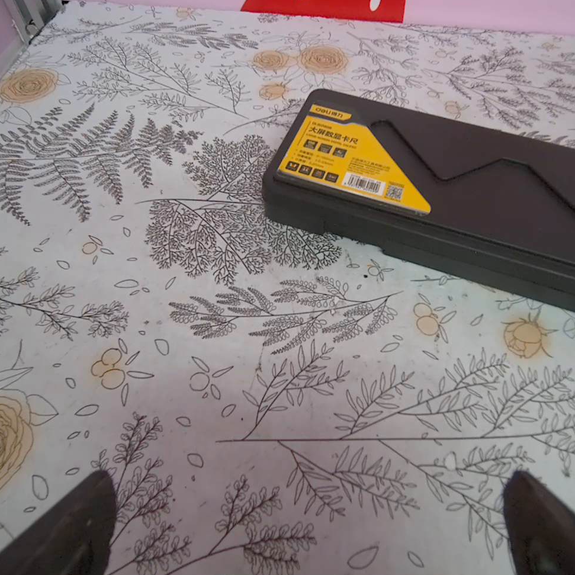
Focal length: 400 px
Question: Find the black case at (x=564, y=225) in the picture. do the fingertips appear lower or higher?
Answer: lower

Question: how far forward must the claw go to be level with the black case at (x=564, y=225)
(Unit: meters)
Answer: 0.115m

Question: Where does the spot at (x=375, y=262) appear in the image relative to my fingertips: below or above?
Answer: above

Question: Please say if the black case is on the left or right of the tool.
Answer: right

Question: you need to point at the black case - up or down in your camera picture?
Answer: up

